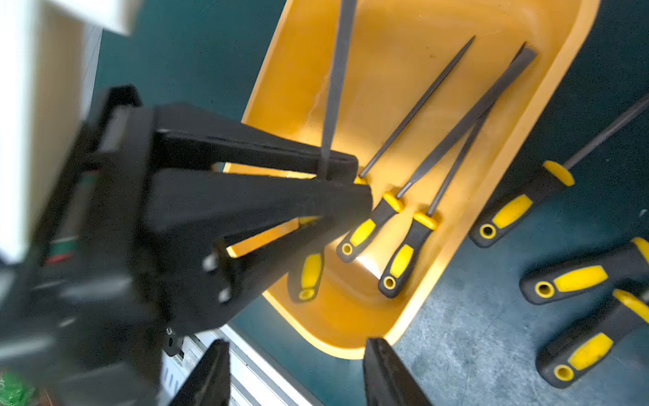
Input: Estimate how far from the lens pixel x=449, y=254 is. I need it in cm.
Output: 17.2 cm
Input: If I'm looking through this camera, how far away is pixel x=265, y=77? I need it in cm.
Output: 22.4 cm
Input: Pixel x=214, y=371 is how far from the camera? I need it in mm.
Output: 84 mm
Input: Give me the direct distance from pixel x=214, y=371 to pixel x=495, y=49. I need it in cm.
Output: 23.8 cm
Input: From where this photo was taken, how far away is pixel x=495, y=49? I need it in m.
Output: 0.217 m
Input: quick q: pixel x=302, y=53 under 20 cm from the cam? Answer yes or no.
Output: no
